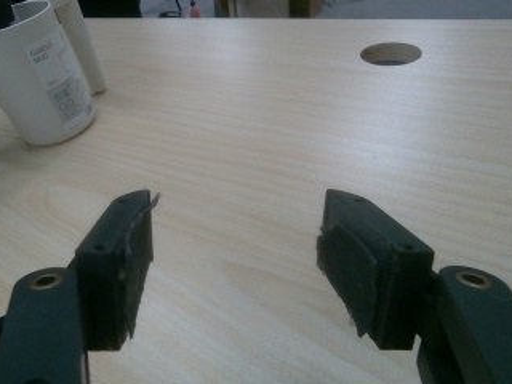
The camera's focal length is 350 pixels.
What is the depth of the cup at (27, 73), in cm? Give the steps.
Physical span ≈ 9.4 cm
Endpoints: (5, 28), (61, 141)
Apparent span = √((61 - 5)² + (141 - 28)²) = 126 px
Depth = focal length × physical span / apparent span = 350 × 9.4 / 126 = 26.1 cm
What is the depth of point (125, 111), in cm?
32.6
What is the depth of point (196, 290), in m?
0.176
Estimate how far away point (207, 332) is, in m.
0.159
